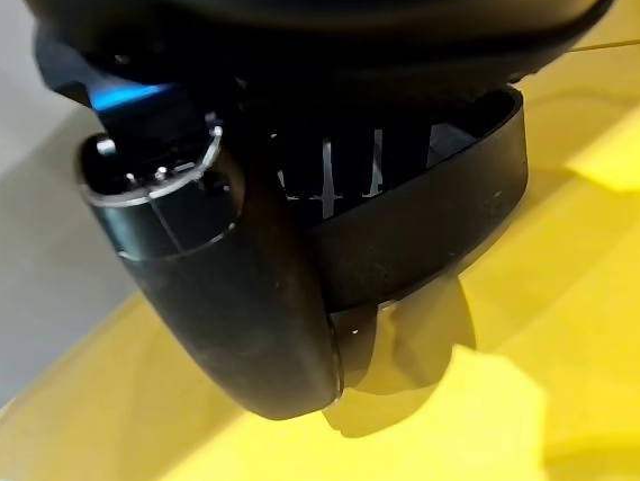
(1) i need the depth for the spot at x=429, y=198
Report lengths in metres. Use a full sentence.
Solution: In this image, the depth of the spot at x=429, y=198 is roughly 0.082m.
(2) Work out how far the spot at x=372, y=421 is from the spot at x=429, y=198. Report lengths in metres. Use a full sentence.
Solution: The straight-line distance between the spot at x=372, y=421 and the spot at x=429, y=198 is 0.068m.
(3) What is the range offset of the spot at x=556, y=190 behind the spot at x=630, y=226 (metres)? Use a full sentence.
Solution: The offset in depth of the spot at x=556, y=190 relative to the spot at x=630, y=226 is 0.021m.
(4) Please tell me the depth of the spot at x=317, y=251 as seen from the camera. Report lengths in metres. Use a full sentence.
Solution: From the viewpoint of this photo, the spot at x=317, y=251 is 0.077m away.
